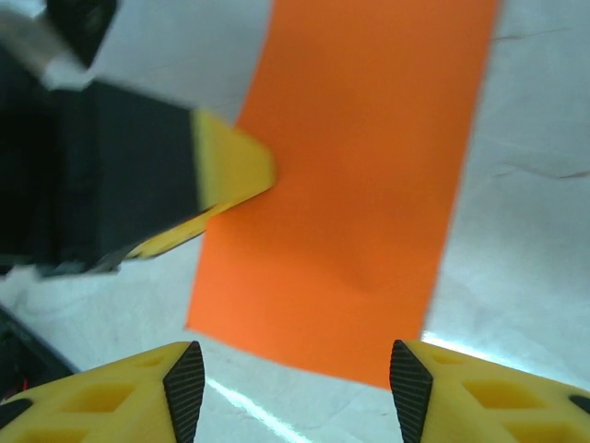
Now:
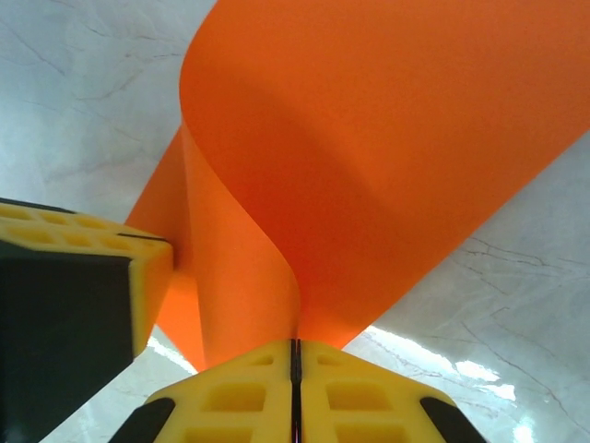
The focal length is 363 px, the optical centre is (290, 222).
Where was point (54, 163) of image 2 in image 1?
hidden
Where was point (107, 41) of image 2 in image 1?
hidden
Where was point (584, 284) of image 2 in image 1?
[464, 207]
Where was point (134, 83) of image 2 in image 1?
hidden
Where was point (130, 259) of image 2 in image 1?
moved
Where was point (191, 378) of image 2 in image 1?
on the gripper
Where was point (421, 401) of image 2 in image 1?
on the gripper
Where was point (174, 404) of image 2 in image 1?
on the gripper
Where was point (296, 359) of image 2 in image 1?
on the gripper
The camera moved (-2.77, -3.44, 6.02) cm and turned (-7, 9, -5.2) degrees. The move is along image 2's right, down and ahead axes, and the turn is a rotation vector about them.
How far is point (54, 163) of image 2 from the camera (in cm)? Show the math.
Same point in image 1: hidden, so can't triangulate
Depth by eye ≈ 16.8 cm
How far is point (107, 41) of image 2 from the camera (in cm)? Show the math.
Same point in image 1: hidden, so can't triangulate
Depth by eye ≈ 14.3 cm
